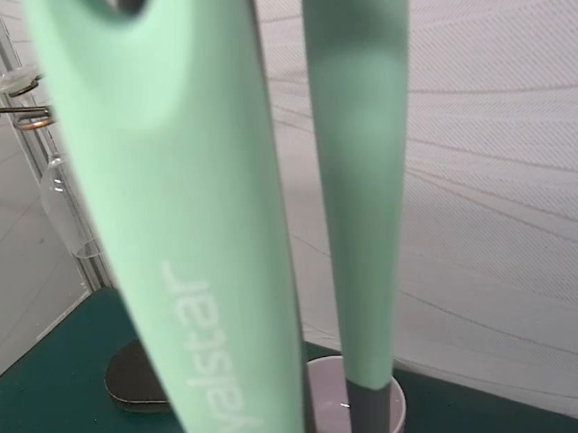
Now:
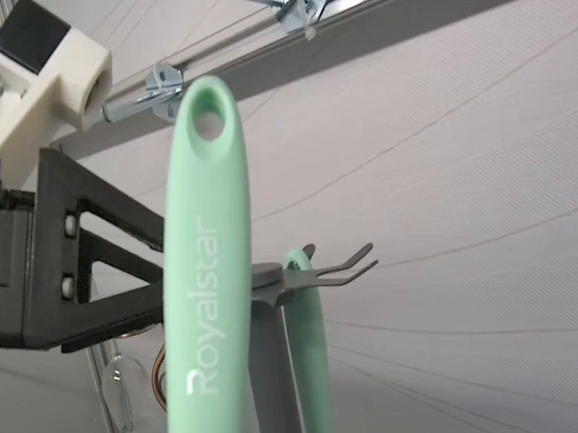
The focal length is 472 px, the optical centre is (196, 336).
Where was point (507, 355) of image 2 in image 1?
out of view
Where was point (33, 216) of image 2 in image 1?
moved
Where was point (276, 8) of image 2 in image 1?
out of view
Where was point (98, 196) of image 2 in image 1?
moved
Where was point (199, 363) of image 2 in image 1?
moved
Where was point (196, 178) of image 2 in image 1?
moved
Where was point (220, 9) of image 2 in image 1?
out of view
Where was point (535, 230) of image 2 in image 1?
out of view
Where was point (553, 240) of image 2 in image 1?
out of view
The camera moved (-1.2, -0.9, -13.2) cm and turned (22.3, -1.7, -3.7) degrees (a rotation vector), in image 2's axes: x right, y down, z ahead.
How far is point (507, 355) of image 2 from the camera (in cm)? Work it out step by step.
Same point in image 1: out of view, so can't triangulate
Depth by eye ≈ 46.6 cm
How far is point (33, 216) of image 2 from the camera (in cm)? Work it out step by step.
Same point in image 1: it moved, so can't triangulate
Depth by eye ≈ 18.4 cm
